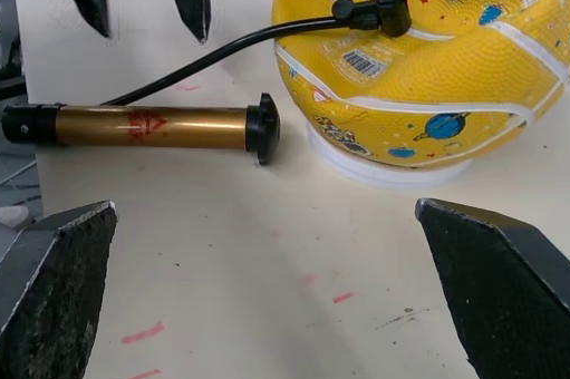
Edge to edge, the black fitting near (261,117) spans 2.2 centimetres.
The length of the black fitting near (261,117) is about 4.8 centimetres.
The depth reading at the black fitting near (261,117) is 28.4 centimetres.
